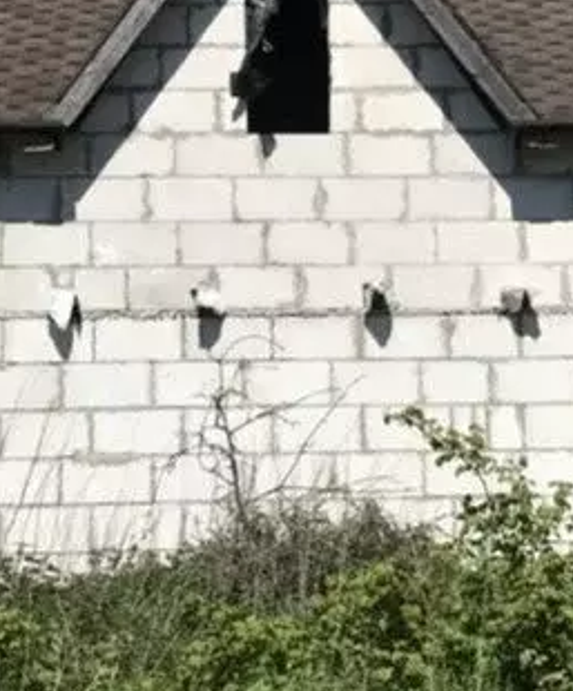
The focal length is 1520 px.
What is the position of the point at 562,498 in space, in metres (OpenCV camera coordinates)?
(1.31, 0.72, 7.30)

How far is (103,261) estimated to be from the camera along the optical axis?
10.2 meters

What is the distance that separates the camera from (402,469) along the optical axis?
10.3m

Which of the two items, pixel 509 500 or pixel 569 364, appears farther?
pixel 569 364

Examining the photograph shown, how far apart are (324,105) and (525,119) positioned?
153 centimetres

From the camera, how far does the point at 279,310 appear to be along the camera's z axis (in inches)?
404

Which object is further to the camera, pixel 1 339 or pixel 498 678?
pixel 1 339

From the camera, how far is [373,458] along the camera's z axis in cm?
1027

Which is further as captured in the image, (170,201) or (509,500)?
(170,201)

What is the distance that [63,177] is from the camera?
33.5 ft

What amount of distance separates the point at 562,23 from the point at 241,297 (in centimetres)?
346

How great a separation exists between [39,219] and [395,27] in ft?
9.16

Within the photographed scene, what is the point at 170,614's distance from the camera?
28.1 ft

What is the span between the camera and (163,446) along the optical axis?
10.1 meters

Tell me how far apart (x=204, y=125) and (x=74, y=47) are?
1.37 metres

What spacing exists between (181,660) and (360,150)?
15.0 feet

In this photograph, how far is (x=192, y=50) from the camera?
10.4 meters

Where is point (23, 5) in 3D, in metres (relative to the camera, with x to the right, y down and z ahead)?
(-2.04, -2.63, 11.56)

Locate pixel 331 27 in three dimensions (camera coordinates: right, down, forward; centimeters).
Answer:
(31, -222, 1044)

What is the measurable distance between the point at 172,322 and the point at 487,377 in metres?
2.15

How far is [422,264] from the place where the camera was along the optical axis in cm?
1033
